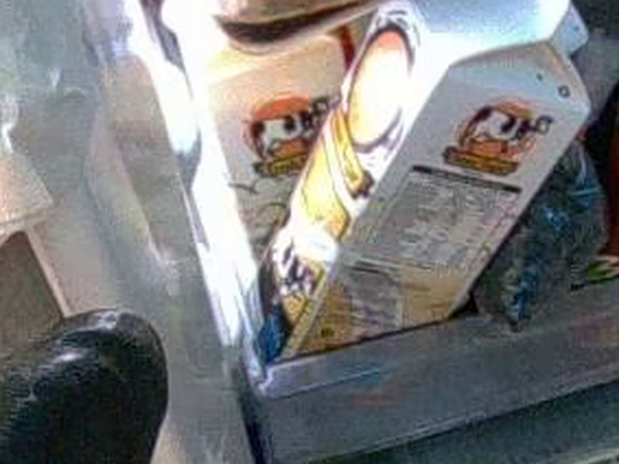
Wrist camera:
pixel x=219, y=198 camera range (m): 0.44
distance camera to pixel x=438, y=193 (m): 0.35
camera proximity pixel x=101, y=305 vs pixel x=1, y=384: pixel x=1, y=384
